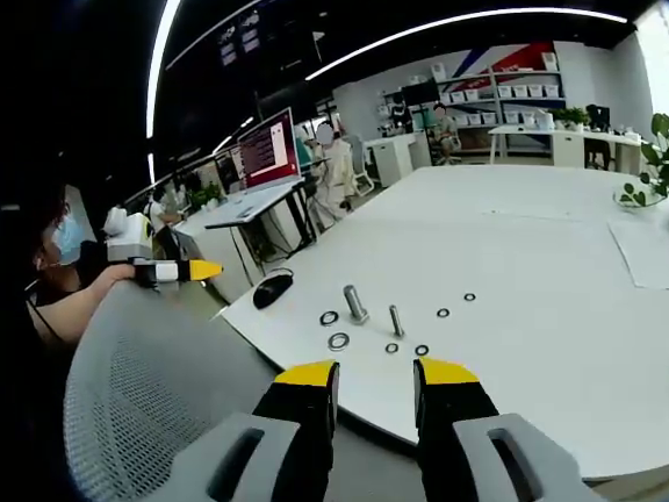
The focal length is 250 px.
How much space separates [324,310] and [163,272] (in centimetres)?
28.9

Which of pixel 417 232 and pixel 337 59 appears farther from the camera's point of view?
pixel 337 59

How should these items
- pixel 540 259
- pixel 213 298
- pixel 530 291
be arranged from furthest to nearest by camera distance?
pixel 213 298 → pixel 540 259 → pixel 530 291

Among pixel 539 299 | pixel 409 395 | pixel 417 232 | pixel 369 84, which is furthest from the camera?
pixel 369 84

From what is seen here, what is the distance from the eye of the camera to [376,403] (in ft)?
0.826

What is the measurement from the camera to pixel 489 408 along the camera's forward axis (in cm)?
5.5

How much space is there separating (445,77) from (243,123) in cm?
462.4

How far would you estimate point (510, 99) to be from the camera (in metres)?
3.420

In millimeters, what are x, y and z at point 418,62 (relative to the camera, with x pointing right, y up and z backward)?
(1841, 4558, -4324)

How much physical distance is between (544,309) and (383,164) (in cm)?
364.3

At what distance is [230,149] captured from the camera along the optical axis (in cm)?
438.8

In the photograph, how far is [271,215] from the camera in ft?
8.031

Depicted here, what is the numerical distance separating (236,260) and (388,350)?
6.508 feet

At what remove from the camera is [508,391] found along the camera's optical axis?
0.191m

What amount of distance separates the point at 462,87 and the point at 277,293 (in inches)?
233.88

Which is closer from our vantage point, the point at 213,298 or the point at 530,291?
the point at 530,291

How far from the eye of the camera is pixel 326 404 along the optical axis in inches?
2.84

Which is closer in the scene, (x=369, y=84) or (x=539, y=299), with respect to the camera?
(x=539, y=299)

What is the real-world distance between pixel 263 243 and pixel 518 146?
4965 millimetres

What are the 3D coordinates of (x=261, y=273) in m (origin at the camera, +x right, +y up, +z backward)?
(-0.714, -0.218, -2.326)

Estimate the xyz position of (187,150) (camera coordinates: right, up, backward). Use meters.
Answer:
(-3.360, 2.208, -4.443)

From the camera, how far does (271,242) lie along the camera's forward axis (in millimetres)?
2603

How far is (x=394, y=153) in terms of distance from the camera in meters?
3.398
